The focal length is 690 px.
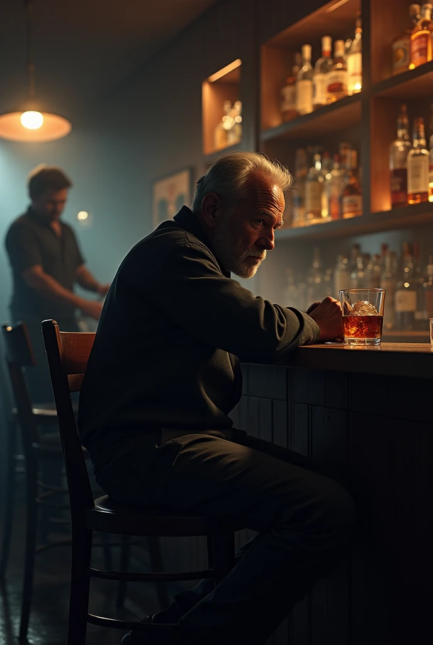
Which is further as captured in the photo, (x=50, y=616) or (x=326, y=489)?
(x=50, y=616)

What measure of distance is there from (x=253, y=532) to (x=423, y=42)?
168cm

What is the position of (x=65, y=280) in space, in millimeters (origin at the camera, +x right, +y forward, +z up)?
(-862, 3912, 238)

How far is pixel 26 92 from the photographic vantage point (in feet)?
15.4

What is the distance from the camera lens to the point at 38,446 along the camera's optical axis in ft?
7.98

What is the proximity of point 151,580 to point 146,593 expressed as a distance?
4.02 ft

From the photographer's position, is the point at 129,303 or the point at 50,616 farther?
the point at 50,616

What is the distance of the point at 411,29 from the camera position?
2461 millimetres

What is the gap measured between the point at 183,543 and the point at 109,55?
10.0 ft

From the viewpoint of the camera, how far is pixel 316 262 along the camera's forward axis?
303 centimetres

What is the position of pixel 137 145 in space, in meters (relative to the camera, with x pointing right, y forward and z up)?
(-0.52, 4.51, 1.16)

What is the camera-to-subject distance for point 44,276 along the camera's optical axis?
361cm

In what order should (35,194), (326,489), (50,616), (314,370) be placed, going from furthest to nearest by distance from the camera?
(35,194), (50,616), (314,370), (326,489)

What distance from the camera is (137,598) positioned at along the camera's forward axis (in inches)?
94.2

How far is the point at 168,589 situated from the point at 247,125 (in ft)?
6.67

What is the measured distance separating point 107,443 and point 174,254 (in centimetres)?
38

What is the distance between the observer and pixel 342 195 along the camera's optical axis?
2709mm

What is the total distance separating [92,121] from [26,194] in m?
0.75

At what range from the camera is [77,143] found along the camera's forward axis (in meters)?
5.31

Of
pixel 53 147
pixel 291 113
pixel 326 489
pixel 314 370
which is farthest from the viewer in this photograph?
pixel 53 147

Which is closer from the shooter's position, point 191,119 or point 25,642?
point 25,642

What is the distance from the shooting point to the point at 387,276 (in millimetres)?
2625

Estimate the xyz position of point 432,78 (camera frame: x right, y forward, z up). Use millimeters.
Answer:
(714, 2275, 808)
